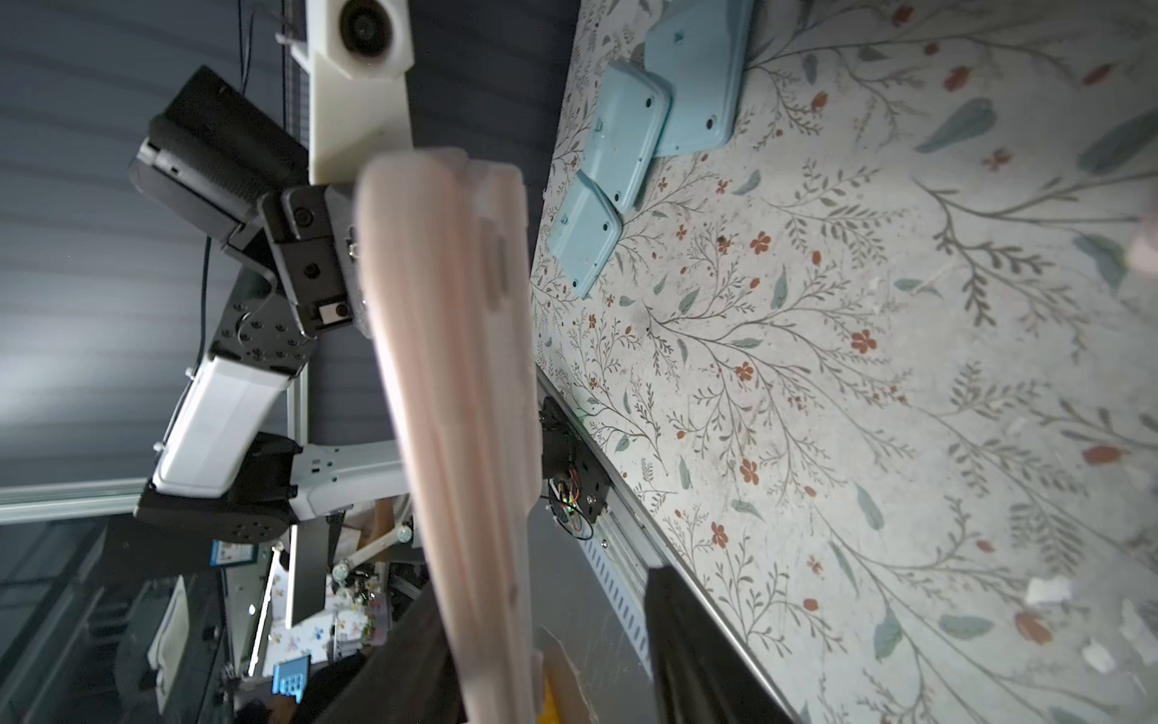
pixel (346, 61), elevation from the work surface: 28.9 cm
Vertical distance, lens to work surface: 28.1 cm
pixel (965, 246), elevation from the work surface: 0.0 cm
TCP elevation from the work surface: 23.6 cm
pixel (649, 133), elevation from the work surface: 3.0 cm
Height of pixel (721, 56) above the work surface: 2.6 cm
